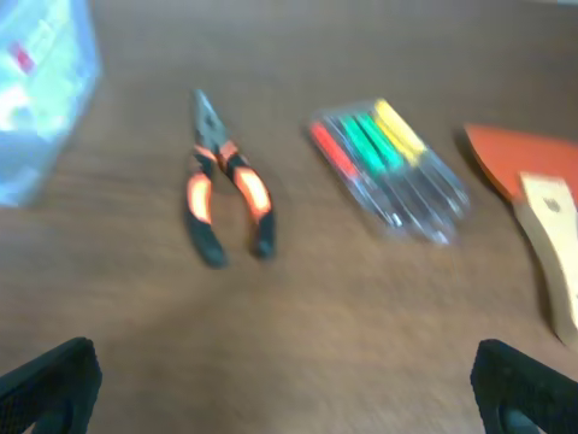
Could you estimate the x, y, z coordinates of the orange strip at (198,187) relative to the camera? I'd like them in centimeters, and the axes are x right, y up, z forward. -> (-5.6, 1.8, 25.2)
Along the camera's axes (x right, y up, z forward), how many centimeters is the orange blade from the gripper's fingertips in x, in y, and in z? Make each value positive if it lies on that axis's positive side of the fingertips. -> (18.2, 8.5, 21.2)
